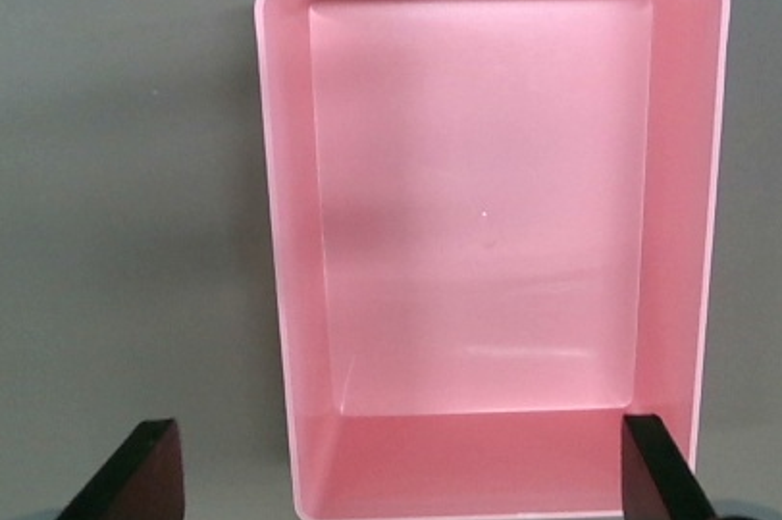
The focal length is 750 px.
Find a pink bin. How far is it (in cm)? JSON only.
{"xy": [492, 145], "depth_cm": 49.0}
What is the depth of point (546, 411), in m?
0.54
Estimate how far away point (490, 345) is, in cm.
52.6
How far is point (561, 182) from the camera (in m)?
0.50
